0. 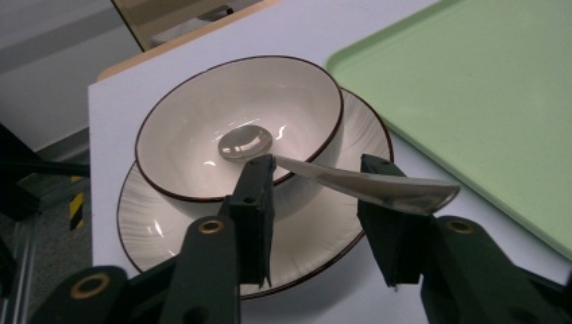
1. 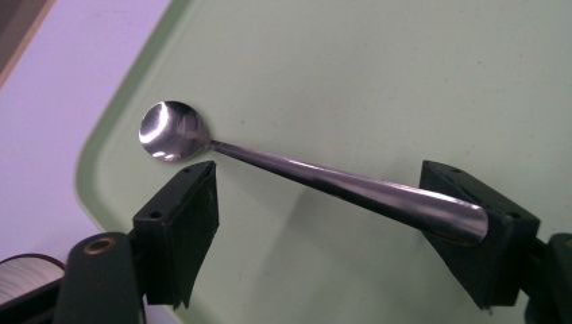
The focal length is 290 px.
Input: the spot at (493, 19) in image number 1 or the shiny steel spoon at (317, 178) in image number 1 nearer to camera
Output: the shiny steel spoon at (317, 178) in image number 1
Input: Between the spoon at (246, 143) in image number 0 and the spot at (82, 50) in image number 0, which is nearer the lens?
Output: the spoon at (246, 143) in image number 0
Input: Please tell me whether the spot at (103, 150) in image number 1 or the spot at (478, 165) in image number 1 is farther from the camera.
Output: the spot at (103, 150) in image number 1
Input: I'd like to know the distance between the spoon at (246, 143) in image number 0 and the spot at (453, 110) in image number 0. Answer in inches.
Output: 6.3 inches
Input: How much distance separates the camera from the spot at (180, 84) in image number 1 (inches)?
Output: 7.5 inches
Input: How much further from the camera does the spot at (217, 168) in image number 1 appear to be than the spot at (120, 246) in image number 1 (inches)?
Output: 3.7 inches
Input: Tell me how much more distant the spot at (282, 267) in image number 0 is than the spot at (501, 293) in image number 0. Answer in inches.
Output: 4.4 inches
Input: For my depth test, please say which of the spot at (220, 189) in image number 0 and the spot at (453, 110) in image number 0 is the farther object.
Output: the spot at (453, 110) in image number 0
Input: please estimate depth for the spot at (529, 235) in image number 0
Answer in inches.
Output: 6.1 inches
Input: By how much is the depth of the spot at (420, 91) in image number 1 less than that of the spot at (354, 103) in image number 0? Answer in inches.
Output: 3.4 inches
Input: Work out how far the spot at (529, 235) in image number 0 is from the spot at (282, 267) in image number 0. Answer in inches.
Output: 5.2 inches
